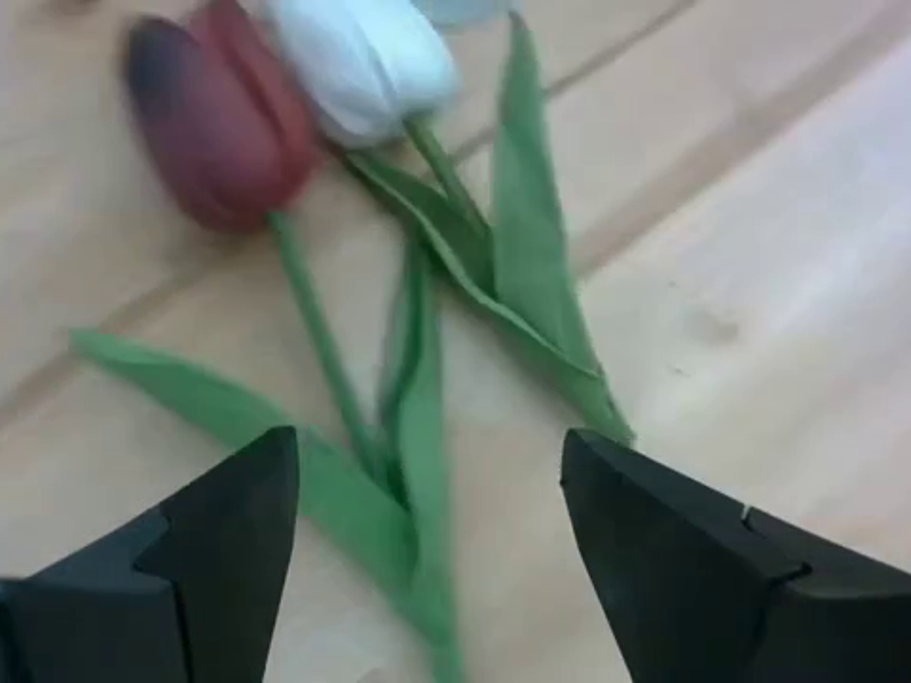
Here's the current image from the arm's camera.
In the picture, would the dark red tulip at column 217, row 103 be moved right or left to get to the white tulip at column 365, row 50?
Right
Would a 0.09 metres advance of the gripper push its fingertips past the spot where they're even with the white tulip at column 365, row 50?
Yes
